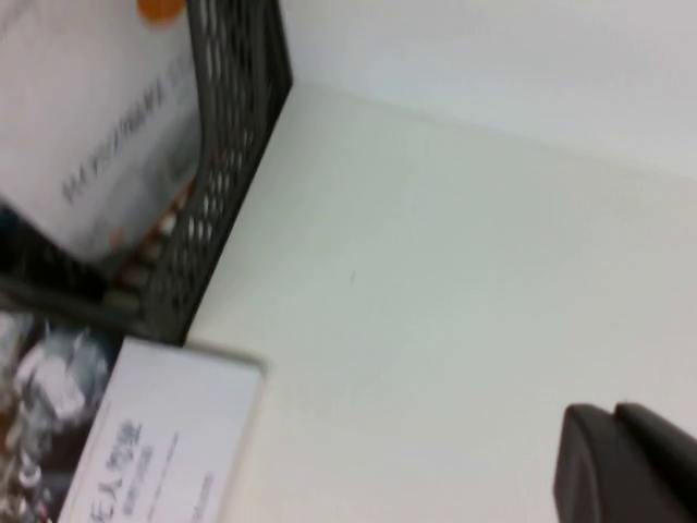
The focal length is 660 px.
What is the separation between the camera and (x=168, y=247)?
42.5 cm

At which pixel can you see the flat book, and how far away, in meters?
(151,459), 0.461 meters

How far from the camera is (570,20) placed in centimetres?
42.0

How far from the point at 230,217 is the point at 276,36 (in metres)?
0.143

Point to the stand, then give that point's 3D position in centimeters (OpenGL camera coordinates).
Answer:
[229,163], at (-8.7, 8.3, -49.0)

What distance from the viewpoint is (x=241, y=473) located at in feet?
1.517

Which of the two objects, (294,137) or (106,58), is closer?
(106,58)

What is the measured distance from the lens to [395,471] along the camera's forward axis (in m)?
0.457

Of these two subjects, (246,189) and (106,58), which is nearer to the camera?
(106,58)

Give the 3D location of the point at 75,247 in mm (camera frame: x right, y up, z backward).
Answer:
(-182, 19, -447)

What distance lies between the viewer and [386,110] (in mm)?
566

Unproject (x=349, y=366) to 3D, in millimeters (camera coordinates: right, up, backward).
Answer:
(2, -67, -487)

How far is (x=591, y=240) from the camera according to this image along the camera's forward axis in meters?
0.511

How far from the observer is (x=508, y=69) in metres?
0.482

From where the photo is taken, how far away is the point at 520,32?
0.444 meters

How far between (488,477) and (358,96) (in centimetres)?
32.9

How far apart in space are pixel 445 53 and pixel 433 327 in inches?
7.97

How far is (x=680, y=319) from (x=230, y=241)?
344mm
